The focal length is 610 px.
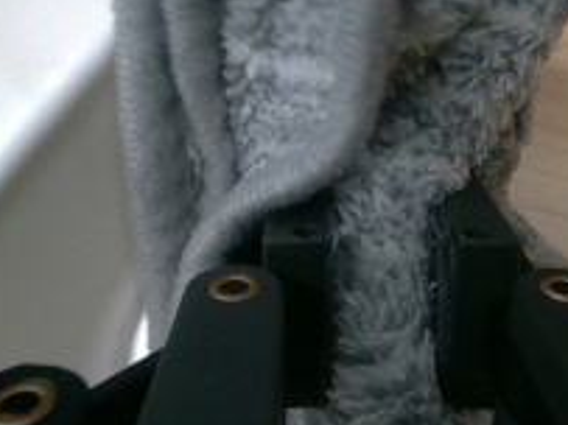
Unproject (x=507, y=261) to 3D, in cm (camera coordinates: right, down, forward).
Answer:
(2.8, 0.6, 7.6)

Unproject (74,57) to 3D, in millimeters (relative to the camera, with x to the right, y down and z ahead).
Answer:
(-111, -83, 322)

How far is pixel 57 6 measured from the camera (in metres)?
0.299

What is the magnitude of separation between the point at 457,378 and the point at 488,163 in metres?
0.041

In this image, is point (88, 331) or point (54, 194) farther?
point (54, 194)

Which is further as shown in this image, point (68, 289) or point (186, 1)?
point (68, 289)

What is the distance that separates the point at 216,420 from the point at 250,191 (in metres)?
0.043

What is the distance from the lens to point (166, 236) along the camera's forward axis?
4.21 inches

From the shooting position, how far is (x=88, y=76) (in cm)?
32.9

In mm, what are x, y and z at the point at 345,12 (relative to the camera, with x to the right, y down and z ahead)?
(9, -28, 83)

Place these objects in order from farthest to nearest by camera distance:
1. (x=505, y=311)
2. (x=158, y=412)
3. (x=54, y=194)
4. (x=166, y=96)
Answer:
1. (x=54, y=194)
2. (x=166, y=96)
3. (x=505, y=311)
4. (x=158, y=412)

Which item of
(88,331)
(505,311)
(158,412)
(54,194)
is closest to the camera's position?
(158,412)

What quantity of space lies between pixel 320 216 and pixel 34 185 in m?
0.251

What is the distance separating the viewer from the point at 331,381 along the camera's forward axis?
0.086 m

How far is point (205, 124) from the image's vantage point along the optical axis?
0.315 feet

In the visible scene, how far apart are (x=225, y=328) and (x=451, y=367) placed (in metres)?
0.033

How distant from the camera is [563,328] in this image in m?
0.064

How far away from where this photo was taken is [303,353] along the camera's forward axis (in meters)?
0.081

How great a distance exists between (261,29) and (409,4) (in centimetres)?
2.2

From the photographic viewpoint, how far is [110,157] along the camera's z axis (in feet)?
0.953

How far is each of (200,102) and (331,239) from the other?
31 millimetres

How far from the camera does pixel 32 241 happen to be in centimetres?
28.1

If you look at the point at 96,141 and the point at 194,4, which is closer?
the point at 194,4
